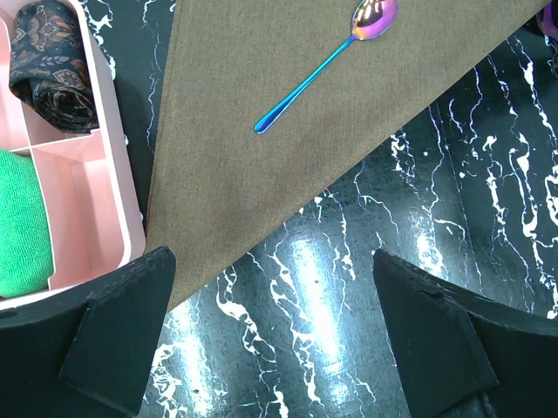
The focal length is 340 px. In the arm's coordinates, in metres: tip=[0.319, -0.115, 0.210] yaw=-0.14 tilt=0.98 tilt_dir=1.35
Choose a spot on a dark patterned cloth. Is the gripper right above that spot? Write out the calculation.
Dark patterned cloth: pixel (52, 52)
Where the gripper would land: (252, 251)
Gap right in the image ~ -0.158 m
Gap up in the image ~ 0.147 m
Image right, in the arm's axes = (cos(yaw), sin(yaw)) = (cos(-0.14), sin(-0.14)) = (0.990, -0.140)
Image up, in the arm's axes = (-sin(yaw), cos(yaw)) = (0.140, 0.990)
Move = gap right * image right + gap up * image up = -0.158 * (0.990, -0.140) + 0.147 * (0.140, 0.990) = (-0.136, 0.168) m
Target = tip + move = (0.319, -0.115) + (-0.136, 0.168) = (0.183, 0.053) m
Length of the move = sqrt((-0.136)**2 + 0.168**2) = 0.216 m
Lined up (within 0.02 m)? 0.216 >= 0.02, so no
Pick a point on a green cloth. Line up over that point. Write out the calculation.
Green cloth: pixel (17, 219)
Where the gripper would land: (252, 251)
Gap right in the image ~ -0.178 m
Gap up in the image ~ 0.022 m
Image right, in the arm's axes = (cos(yaw), sin(yaw)) = (cos(-0.14), sin(-0.14)) = (0.990, -0.140)
Image up, in the arm's axes = (-sin(yaw), cos(yaw)) = (0.140, 0.990)
Move = gap right * image right + gap up * image up = -0.178 * (0.990, -0.140) + 0.022 * (0.140, 0.990) = (-0.173, 0.047) m
Target = tip + move = (0.319, -0.115) + (-0.173, 0.047) = (0.146, -0.068) m
Length of the move = sqrt((-0.173)**2 + 0.047**2) = 0.179 m
Lined up before moving (within 0.02 m)? 0.179 >= 0.02, so no
